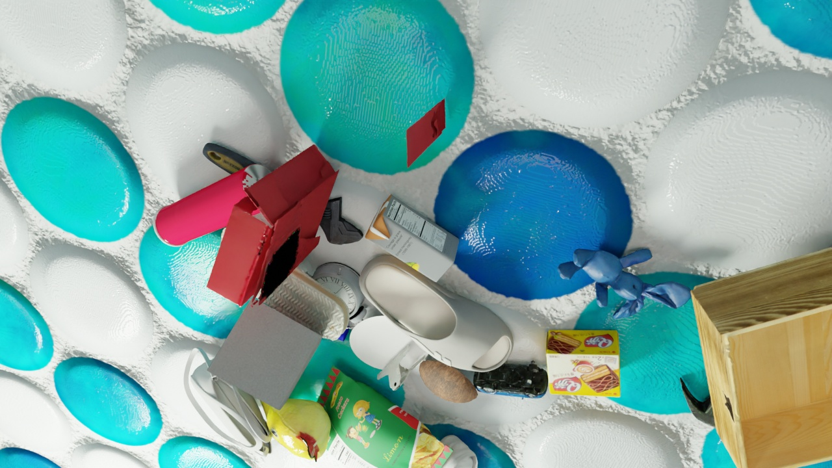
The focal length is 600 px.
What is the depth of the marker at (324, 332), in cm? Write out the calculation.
Edge pixels: (276, 309), (346, 319)
Physical span across the line of sight ≈ 12.1 cm
Apparent span = sqrt((346 - 276)^2 + (319 - 309)^2) = 71 px
Distance = focal length * physical span / apparent span = 600 * 12.1 / 71 = 102.3 cm
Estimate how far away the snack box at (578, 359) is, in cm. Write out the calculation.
Edge pixels: (546, 363), (620, 363)
Physical span across the line of sight ≈ 11.1 cm
Apparent span = 620 - 546 = 74 px
Distance = focal length * physical span / apparent span = 600 * 11.1 / 74 = 90.0 cm
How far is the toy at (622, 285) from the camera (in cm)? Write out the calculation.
Edge pixels: (558, 267), (690, 298)
Physical span across the line of sight ≈ 18.7 cm
Apparent span = sqrt((690 - 558)^2 + (298 - 267)^2) = 136 px
Distance = focal length * physical span / apparent span = 600 * 18.7 / 136 = 82.5 cm
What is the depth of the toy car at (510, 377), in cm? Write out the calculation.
Edge pixels: (473, 379), (547, 379)
Physical span across the line of sight ≈ 12.1 cm
Apparent span = 547 - 473 = 74 px
Distance = focal length * physical span / apparent span = 600 * 12.1 / 74 = 98.1 cm
